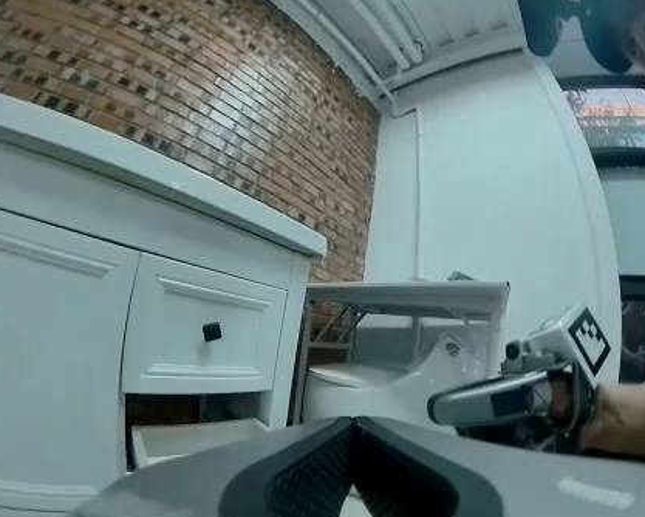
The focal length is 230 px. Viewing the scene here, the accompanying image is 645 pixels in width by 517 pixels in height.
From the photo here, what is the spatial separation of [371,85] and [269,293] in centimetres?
204.9

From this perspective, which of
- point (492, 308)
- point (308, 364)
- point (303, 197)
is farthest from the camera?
point (303, 197)

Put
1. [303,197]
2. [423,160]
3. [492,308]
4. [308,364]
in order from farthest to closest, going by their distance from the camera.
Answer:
[423,160] → [303,197] → [308,364] → [492,308]

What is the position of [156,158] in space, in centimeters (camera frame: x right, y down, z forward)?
(-25.1, -15.8, 31.5)

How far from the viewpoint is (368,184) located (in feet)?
5.238

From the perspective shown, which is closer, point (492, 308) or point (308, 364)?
point (492, 308)

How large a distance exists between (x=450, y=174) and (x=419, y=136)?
412 millimetres

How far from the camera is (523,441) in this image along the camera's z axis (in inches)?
4.88

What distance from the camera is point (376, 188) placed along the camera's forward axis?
162.3cm

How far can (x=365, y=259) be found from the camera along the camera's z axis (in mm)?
1499

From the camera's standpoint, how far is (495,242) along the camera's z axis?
101.0cm

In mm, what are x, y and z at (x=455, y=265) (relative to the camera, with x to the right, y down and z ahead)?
(693, 21, 1114)

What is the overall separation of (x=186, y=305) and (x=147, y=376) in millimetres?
132

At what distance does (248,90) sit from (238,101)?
9.3 centimetres

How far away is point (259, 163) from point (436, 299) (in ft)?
2.923

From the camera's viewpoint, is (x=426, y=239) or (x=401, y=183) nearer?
(x=426, y=239)

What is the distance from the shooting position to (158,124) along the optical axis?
0.711m

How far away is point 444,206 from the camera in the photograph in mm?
1246

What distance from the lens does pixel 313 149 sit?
1240 mm

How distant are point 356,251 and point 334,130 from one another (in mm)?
761

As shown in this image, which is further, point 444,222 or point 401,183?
point 401,183

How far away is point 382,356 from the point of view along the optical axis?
1.130 meters

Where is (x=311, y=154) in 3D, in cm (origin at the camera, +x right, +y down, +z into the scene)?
(-6.2, -56.2, 123.1)
